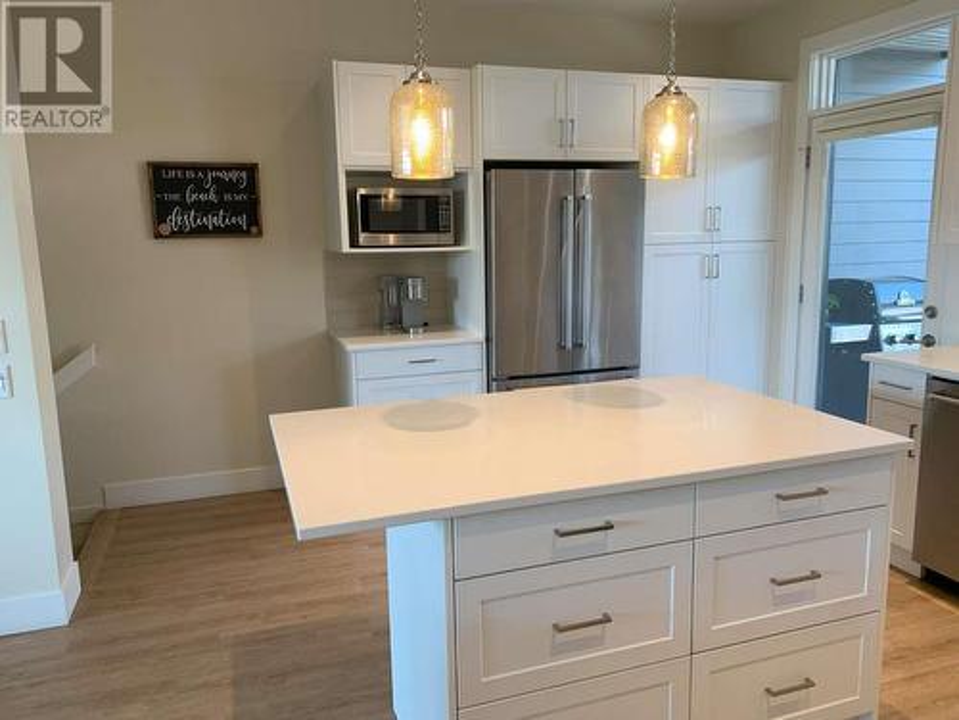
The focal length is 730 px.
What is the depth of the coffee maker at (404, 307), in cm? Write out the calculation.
Edge pixels: (405, 275), (405, 332)
Real span ≈ 31.9 cm
Apparent span = 332 − 275 = 57 px
Depth = focal length × real span / apparent span = 730 × 31.9 / 57 = 408.5 cm
